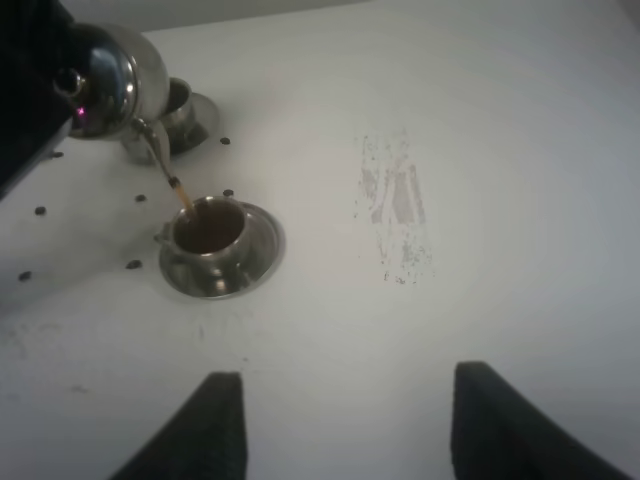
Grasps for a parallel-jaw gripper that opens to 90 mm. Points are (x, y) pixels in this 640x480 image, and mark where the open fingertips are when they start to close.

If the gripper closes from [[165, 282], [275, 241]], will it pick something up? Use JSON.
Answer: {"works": true}

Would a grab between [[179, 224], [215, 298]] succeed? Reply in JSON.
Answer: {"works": true}

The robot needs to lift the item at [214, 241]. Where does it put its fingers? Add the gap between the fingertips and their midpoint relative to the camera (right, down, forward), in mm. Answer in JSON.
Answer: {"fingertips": [[162, 275], [268, 233]], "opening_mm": 85, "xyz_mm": [-77, 7, 455]}

